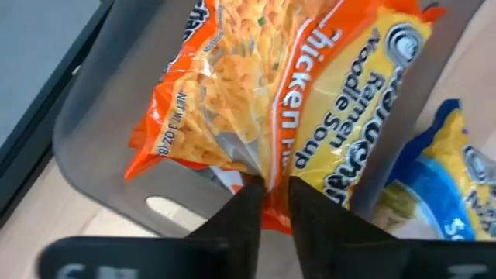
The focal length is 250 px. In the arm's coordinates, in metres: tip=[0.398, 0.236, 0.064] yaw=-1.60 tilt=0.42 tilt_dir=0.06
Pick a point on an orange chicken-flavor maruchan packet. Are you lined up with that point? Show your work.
Orange chicken-flavor maruchan packet: at (256, 101)
Spot straight below the gripper: (273, 185)
Offset right in the picture ~ -0.007 m
Offset up in the picture ~ 0.035 m
Picture right, in the arm's axes = (cos(yaw), sin(yaw)) = (cos(-1.60), sin(-1.60)) = (-0.029, -1.000)
Picture up, in the arm's axes = (-sin(yaw), cos(yaw)) = (1.000, -0.029)
Move = offset right * picture right + offset up * picture up = -0.007 * (-0.029, -1.000) + 0.035 * (1.000, -0.029) = (0.035, 0.006) m
Target = tip + move = (0.398, 0.236) + (0.035, 0.006) = (0.433, 0.242) m
Length of the move = sqrt(0.035**2 + 0.006**2) = 0.036 m
Lined up (within 0.02 m)? 0.036 >= 0.02, so no
